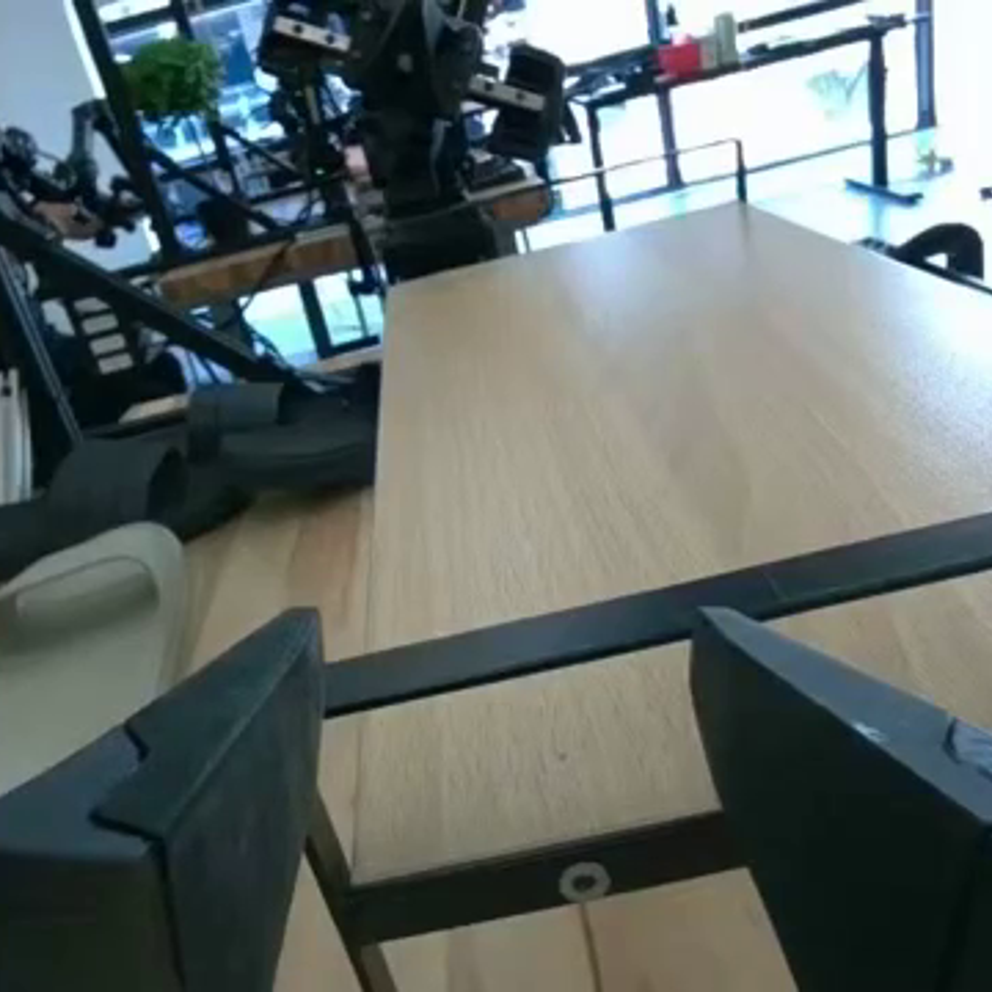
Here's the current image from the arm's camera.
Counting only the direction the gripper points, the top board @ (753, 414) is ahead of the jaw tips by 15 centimetres.
